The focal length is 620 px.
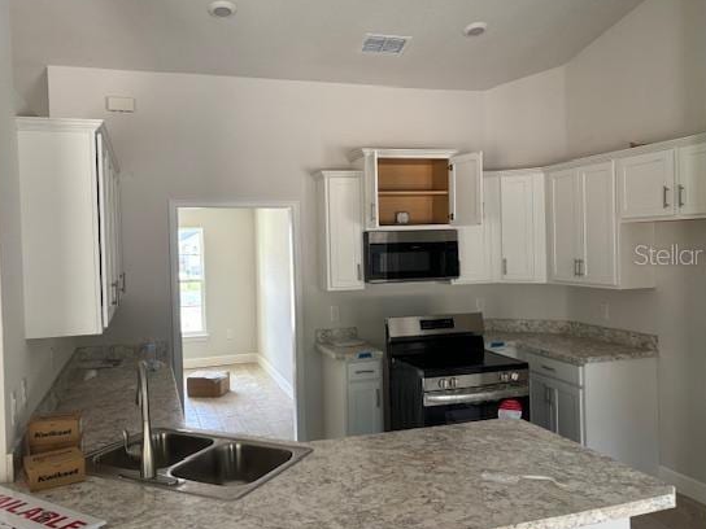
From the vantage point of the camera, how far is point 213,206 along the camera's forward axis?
4.53 metres

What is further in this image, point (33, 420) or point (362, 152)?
point (362, 152)

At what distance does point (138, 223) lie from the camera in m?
4.31

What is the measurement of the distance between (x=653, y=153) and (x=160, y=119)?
326 cm

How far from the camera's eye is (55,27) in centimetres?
361

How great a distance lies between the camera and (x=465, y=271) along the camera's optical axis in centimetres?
475

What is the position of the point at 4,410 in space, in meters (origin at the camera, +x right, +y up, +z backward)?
(-1.12, -0.47, -1.97)

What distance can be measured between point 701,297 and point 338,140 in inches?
107

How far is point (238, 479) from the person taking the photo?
7.23 feet

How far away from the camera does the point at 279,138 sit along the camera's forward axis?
15.2ft

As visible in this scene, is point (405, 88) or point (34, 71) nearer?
point (34, 71)

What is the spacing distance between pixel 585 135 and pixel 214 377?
472cm

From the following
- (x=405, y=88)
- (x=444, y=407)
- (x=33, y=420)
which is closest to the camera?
(x=33, y=420)

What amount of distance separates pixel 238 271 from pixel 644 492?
289 inches

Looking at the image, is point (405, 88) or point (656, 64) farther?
point (405, 88)

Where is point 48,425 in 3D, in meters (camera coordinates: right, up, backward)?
(-1.01, -0.53, -2.02)

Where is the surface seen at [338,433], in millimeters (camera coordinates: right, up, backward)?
(-110, -1231, -4497)

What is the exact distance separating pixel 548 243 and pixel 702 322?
1187mm

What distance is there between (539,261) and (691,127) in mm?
1371

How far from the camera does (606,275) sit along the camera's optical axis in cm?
412

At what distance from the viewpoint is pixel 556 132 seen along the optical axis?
491 cm

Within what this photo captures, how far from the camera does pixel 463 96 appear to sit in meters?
5.12

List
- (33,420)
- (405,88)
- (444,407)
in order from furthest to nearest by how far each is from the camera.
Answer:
(405,88) > (444,407) > (33,420)
